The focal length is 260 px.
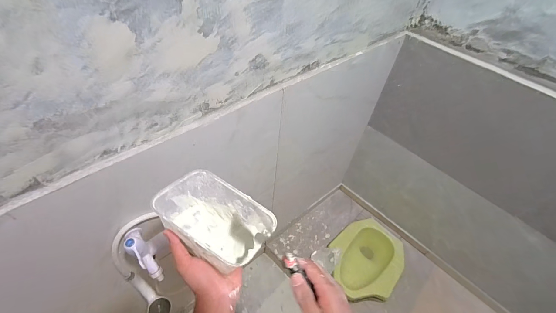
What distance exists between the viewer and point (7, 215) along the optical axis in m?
0.42

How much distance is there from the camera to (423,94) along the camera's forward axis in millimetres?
1066

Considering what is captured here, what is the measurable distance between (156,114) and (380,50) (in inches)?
31.12

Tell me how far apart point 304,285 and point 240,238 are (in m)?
0.14

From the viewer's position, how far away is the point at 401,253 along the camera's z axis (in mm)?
1398

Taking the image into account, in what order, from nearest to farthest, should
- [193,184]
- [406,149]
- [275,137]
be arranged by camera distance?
[193,184], [275,137], [406,149]

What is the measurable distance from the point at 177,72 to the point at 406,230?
56.30 inches

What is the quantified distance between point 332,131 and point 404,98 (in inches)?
13.51

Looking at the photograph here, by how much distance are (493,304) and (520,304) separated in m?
0.11

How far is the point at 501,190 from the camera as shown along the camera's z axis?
1.09 m

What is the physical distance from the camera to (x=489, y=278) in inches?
48.71

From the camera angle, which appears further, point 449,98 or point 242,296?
point 242,296

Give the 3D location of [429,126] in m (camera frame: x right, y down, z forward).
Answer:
(0.665, -0.133, 1.148)

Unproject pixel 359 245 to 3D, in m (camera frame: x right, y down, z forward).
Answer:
(0.452, 0.493, 1.453)

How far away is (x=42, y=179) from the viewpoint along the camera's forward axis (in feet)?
1.43

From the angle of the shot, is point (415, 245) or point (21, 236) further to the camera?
point (415, 245)

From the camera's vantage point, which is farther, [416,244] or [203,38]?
[416,244]

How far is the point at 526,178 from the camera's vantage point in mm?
992

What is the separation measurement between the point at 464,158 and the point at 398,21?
26.54 inches

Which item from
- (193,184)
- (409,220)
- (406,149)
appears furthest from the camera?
(409,220)

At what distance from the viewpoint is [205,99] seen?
56.1 cm

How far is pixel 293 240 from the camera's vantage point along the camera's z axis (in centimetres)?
143.1

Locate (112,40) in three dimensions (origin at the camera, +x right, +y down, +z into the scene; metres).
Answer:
(-0.243, -0.170, 0.384)
